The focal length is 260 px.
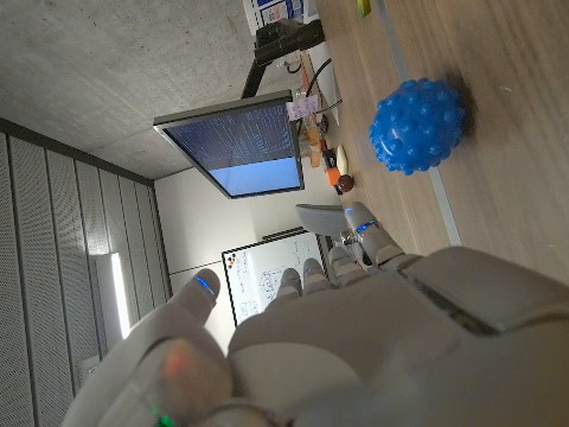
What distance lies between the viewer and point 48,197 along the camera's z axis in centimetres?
142.6

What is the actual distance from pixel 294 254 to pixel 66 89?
64.30 inches

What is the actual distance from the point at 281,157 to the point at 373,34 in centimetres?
62.1

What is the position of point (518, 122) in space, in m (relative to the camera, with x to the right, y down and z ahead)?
(0.126, -0.045, 0.159)

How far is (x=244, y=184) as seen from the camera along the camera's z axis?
116.2 centimetres

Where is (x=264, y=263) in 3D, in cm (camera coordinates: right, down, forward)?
(-16.1, 36.5, 203.6)

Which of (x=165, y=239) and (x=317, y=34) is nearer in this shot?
(x=317, y=34)

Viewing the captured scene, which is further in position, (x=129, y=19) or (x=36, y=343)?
(x=36, y=343)

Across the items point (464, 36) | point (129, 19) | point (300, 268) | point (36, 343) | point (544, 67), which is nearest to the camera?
point (544, 67)

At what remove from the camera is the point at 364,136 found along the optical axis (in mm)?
463

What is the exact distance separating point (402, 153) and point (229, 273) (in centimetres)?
201.9

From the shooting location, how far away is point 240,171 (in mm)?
1018

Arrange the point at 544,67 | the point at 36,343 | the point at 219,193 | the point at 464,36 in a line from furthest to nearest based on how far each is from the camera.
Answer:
the point at 219,193
the point at 36,343
the point at 464,36
the point at 544,67

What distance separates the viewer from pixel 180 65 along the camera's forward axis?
1299 mm

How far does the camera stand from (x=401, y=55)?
0.891 feet

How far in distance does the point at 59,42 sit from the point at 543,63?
1.471m

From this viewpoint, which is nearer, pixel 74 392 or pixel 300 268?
pixel 74 392

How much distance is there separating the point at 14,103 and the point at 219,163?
1.211 m

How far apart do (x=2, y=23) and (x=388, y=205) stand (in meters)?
1.411

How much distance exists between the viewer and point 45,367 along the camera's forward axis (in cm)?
117.9

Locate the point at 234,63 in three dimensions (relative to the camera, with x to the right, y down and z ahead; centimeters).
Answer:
(-26.9, -71.6, 138.3)

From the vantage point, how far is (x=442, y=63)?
0.695ft

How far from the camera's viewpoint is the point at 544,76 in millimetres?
139
